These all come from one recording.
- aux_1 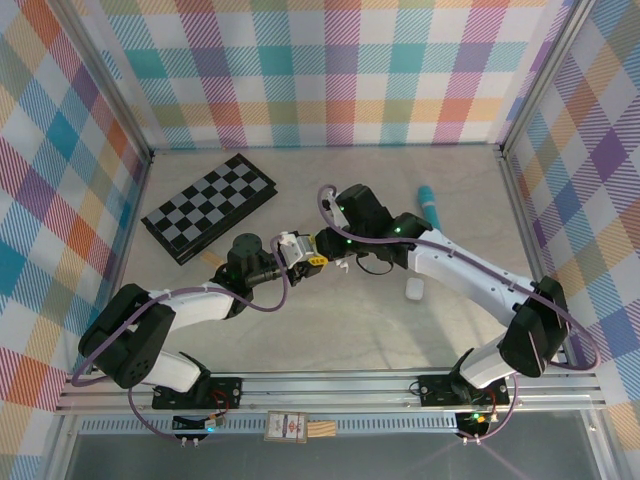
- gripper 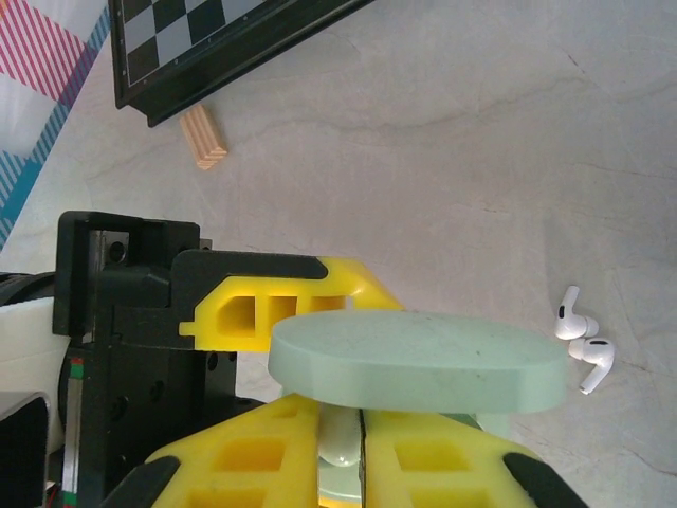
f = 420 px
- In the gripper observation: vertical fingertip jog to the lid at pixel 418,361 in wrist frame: 2.8 cm up
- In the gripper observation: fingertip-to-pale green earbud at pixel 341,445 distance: 0.8 cm
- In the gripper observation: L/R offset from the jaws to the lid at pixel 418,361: 1.2 cm right
